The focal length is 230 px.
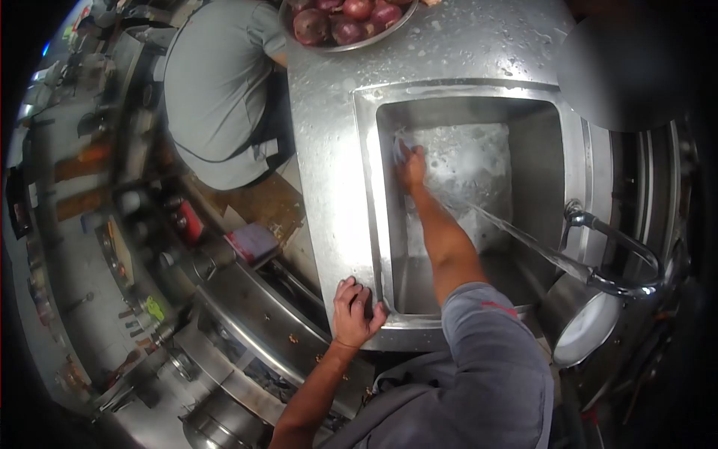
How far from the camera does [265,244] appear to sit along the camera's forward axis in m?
1.409

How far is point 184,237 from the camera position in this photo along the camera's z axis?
144.5 cm

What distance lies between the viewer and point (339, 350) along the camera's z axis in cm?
42.5

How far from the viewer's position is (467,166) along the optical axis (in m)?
0.603

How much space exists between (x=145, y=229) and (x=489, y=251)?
7.398 feet

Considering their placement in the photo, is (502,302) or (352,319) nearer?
(502,302)

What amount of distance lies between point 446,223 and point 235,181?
546 mm

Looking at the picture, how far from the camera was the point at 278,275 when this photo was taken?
1253mm

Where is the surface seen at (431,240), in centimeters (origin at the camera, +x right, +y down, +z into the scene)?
(14.3, 3.2, 41.2)

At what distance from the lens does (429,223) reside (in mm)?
452

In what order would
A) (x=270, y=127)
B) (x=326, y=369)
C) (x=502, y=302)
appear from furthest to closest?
(x=270, y=127)
(x=326, y=369)
(x=502, y=302)

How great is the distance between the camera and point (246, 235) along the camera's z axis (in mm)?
1335

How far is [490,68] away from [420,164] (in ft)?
1.055

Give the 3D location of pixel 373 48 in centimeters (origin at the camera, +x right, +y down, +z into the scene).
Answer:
(3.2, -30.2, 31.3)

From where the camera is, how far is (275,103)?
22.33 inches

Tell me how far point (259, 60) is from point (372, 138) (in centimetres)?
43.2

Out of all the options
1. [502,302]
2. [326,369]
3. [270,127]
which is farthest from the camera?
[270,127]

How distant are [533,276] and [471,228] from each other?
27.2 cm

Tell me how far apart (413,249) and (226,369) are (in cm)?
117.7

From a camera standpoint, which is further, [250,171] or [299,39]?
[250,171]

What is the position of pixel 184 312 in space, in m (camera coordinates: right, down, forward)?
(-0.882, 0.464, 0.886)

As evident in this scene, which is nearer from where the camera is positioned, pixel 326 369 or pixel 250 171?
pixel 326 369

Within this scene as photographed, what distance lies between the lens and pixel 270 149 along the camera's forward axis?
1.962 feet
